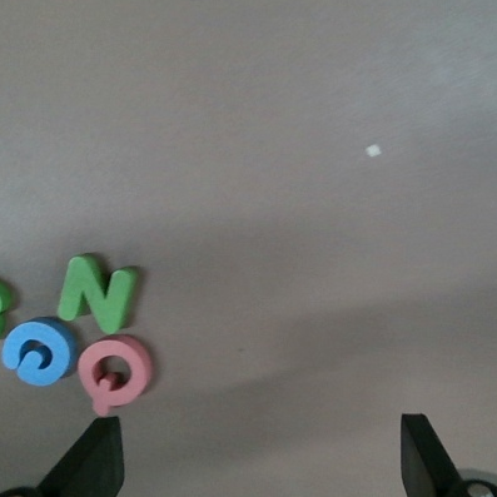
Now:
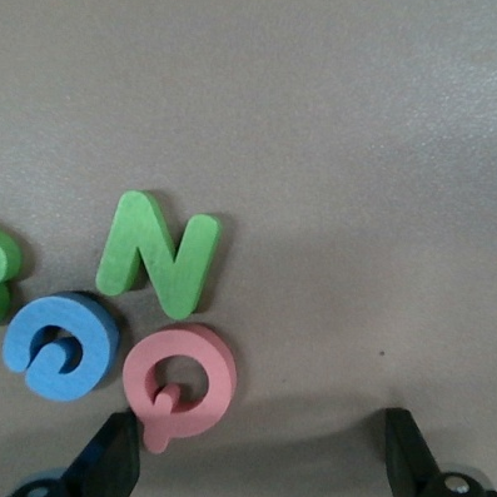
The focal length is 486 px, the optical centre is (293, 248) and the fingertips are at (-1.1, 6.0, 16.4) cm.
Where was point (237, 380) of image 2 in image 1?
[152, 368]
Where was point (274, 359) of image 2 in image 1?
[176, 355]
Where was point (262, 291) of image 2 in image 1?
[165, 314]
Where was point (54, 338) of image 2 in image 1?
[34, 347]
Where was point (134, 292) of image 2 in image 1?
[83, 316]
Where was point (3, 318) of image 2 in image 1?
[1, 335]
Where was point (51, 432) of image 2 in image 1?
[36, 405]
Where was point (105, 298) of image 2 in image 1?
[65, 321]
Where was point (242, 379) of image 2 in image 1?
[156, 367]
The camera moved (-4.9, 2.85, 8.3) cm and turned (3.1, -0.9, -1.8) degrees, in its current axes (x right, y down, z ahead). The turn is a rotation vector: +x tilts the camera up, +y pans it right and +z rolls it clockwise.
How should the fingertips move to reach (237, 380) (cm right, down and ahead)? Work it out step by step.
Same point in image 1: (152, 368)
Lens distortion: small
Corrected for the turn = (152, 368) rotated by (-3.1, 0.9, 1.8) degrees = (154, 391)
Disparity in x = 154 - 237 = -83 px
Pixels from centre = 154 - 293 = -139 px
Depth = (focal length * move right - pixels from centre * move ahead) / disparity = (486 * (-4.9) - (-139) * 8.3) / (-83) = (-2381.4 - (-1153.7)) / (-83) = -1227.7 / (-83) = 14.8 cm
Right of the camera = (x - centre x) * depth / focal length = (237 - 293) * 14.8 / 486 = -1.7 cm
Down from the camera = (y - centre y) * depth / focal length = (380 - 248) * 14.8 / 486 = 4.0 cm
Offset = (right, down, depth) - fingertips = (-1.7, 4.0, 14.8) - (-1.1, 6.0, 16.4) = (-0.6, -2.0, -1.6) cm
Would the fingertips close on that exact spot? no
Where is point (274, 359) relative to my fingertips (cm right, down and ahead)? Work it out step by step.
Same point in image 1: (176, 355)
Lens distortion: small
Corrected for the turn = (176, 355) rotated by (-3.1, 0.9, 1.8) degrees = (179, 379)
Disparity in x = 179 - 274 = -95 px
Pixels from centre = 179 - 293 = -114 px
Depth = (focal length * move right - pixels from centre * move ahead) / disparity = (486 * (-4.9) - (-114) * 8.3) / (-95) = (-2381.4 - (-946.2)) / (-95) = -1435.2 / (-95) = 15.1 cm
Right of the camera = (x - centre x) * depth / focal length = (274 - 293) * 15.1 / 486 = -0.6 cm
Down from the camera = (y - centre y) * depth / focal length = (359 - 248) * 15.1 / 486 = 3.4 cm
Offset = (right, down, depth) - fingertips = (-0.6, 3.4, 15.1) - (-1.1, 6.0, 16.4) = (0.5, -2.6, -1.3) cm
Would the fingertips close on that exact spot? no
